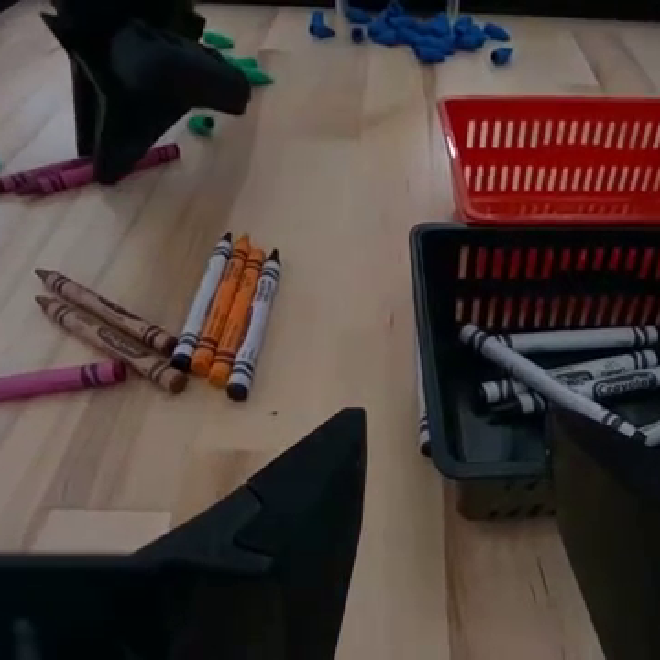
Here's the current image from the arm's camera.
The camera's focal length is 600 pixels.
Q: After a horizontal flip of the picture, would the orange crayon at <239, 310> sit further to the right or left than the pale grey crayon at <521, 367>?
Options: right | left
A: right
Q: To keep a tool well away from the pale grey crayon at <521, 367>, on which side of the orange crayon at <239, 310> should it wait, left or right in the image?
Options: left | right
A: left
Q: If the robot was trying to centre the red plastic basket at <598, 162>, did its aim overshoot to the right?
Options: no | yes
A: no
